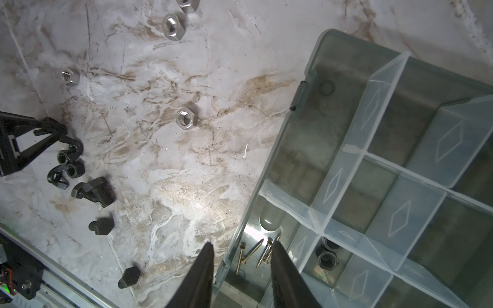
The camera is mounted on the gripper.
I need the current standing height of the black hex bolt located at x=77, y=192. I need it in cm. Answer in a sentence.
The black hex bolt located at x=77, y=192 rises 2.2cm from the table.
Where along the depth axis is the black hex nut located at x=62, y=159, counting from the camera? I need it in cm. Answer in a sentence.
Relative to the camera, the black hex nut located at x=62, y=159 sits at a depth of 26.9cm.
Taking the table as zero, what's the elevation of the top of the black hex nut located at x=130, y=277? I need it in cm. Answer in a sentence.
Measured up from the table, the highest point of the black hex nut located at x=130, y=277 is at 2.3cm.
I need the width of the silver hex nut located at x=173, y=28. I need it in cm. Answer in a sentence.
Edge to edge, the silver hex nut located at x=173, y=28 spans 2.6cm.
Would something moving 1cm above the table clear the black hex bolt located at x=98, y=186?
No.
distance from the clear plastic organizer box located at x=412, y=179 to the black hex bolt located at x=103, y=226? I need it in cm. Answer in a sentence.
Taking depth into account, the clear plastic organizer box located at x=412, y=179 and the black hex bolt located at x=103, y=226 are 38.3cm apart.
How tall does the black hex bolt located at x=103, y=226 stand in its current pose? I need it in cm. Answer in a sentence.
The black hex bolt located at x=103, y=226 stands 2.2cm high.
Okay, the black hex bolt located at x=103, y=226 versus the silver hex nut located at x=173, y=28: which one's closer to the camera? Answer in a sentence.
Depth-wise, of the black hex bolt located at x=103, y=226 and the silver hex nut located at x=173, y=28, the nearer is the silver hex nut.
